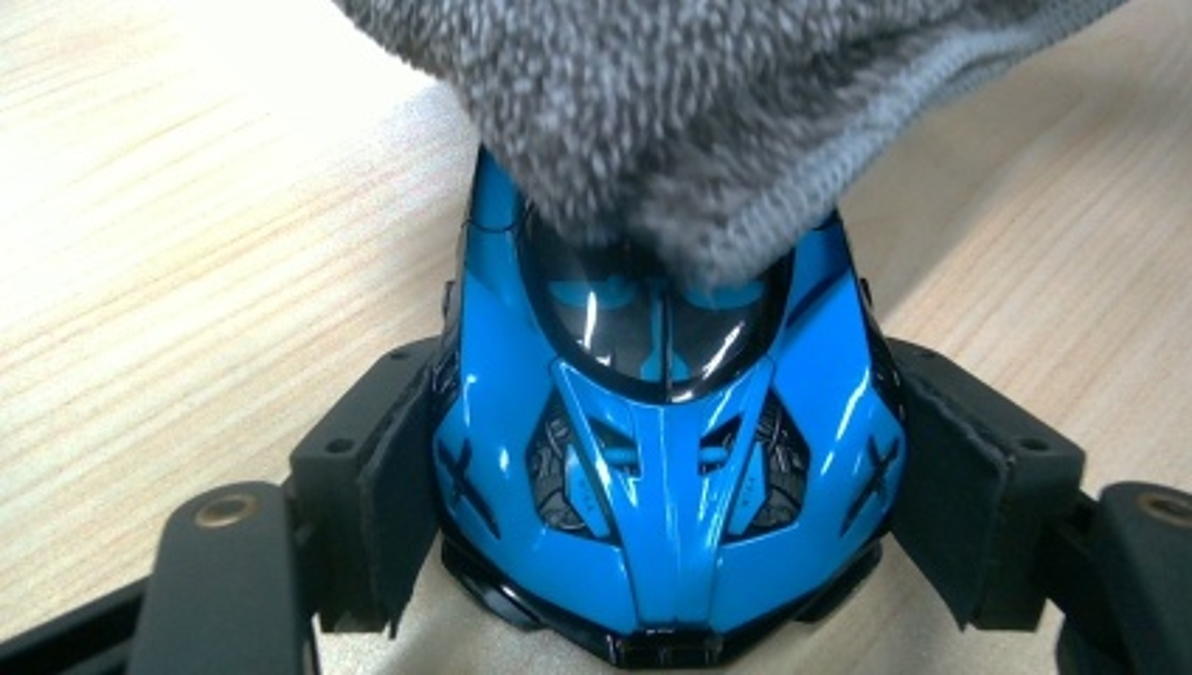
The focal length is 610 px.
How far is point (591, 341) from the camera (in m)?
0.080
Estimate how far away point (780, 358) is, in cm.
8.0
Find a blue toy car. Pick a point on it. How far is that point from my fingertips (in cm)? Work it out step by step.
Where the fingertips would meet: pixel (648, 378), depth ≈ 11.4 cm
Blue toy car: pixel (667, 442), depth ≈ 7.5 cm
Forward = object depth − fingertip depth = 7.5 − 11.4 = -3.9 cm
Right of the fingertips ≈ -0.1 cm
Down from the fingertips ≈ 0.5 cm
Straight-line distance = √(forward² + right² + down²) = √((-3.9)² + (-0.1)² + 0.5²) = 3.9 cm
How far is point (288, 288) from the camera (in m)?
0.124
